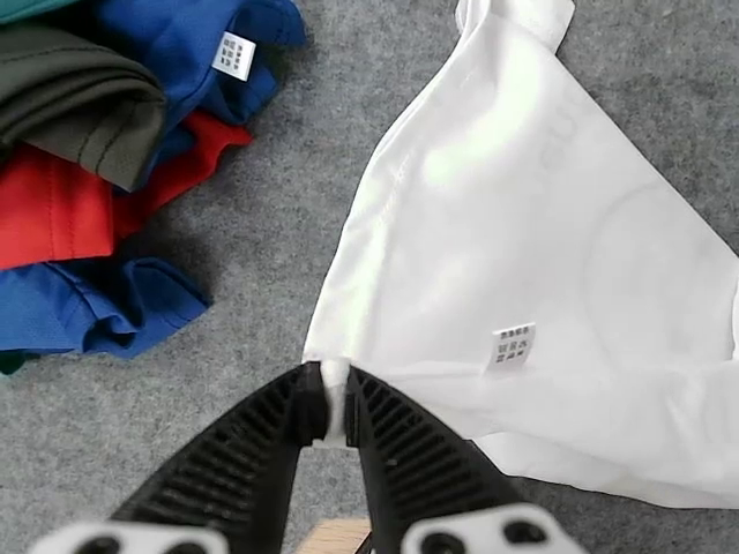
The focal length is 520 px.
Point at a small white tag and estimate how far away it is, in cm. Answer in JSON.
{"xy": [514, 347], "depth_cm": 21.5}
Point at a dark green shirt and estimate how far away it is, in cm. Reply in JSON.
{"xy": [69, 97], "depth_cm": 16.1}
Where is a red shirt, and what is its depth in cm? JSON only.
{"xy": [58, 212], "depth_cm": 18.5}
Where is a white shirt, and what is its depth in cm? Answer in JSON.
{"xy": [543, 266], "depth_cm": 21.8}
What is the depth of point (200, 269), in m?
0.25
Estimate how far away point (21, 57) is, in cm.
15.6
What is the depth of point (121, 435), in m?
0.26
